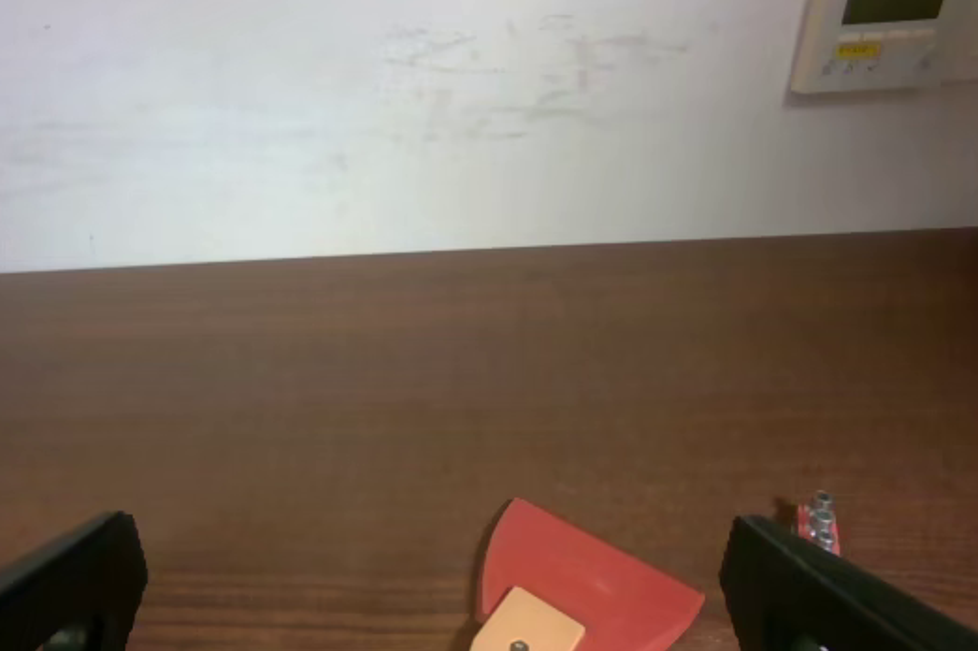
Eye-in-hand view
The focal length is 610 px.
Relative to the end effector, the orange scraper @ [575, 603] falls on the right.
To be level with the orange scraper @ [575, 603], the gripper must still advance 115 millimetres.
